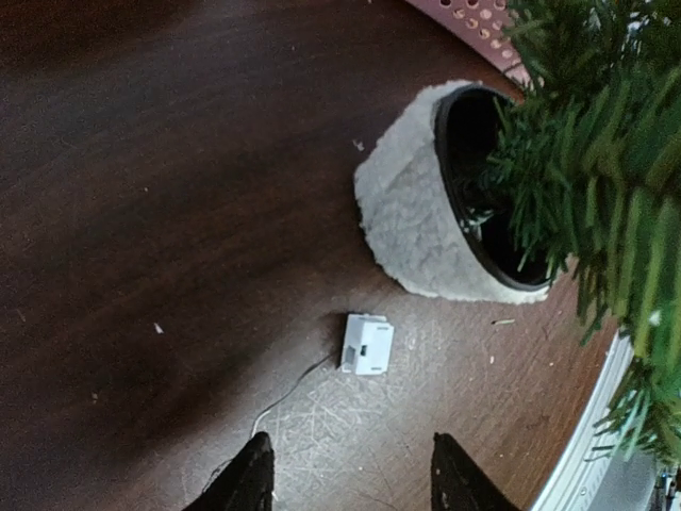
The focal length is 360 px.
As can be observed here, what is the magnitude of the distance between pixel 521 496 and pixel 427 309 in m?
0.189

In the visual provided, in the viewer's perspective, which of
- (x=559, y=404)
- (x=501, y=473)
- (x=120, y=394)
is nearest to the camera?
(x=120, y=394)

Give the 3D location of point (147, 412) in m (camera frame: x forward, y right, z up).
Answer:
(0.117, -0.080, -0.057)

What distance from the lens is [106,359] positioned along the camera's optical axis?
113 mm

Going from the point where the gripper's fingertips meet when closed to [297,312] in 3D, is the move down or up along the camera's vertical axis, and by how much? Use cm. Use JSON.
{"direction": "up", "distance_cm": 3.3}

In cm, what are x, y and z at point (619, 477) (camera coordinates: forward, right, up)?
(34.4, 37.9, -29.6)

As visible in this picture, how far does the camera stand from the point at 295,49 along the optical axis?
175 millimetres

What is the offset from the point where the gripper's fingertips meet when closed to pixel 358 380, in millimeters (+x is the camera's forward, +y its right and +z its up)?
(73, 3, -2)

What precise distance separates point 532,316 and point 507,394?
6.4 cm

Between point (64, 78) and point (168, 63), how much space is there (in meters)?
0.052

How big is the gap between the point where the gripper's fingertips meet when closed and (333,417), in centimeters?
6.7

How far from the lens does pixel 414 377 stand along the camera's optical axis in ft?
0.601

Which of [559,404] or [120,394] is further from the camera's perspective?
[559,404]

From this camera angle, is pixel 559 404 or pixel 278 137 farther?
pixel 559 404

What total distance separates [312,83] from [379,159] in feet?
0.222

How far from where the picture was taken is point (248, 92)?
0.518 feet

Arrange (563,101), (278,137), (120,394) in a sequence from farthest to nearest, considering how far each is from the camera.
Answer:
1. (278,137)
2. (120,394)
3. (563,101)

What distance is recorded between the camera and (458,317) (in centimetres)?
20.6

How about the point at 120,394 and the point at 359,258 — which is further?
the point at 359,258

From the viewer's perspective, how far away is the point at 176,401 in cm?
12.4

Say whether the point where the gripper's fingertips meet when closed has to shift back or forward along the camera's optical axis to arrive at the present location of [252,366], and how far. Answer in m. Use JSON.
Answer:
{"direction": "forward", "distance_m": 0.049}

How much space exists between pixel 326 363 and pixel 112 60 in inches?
6.98

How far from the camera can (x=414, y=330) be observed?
0.187m

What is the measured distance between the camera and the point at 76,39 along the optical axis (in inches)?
4.47

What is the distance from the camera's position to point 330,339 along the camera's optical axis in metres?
0.162

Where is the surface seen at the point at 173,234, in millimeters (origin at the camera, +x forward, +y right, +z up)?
(133, -72, 13)

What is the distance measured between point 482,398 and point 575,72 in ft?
0.626
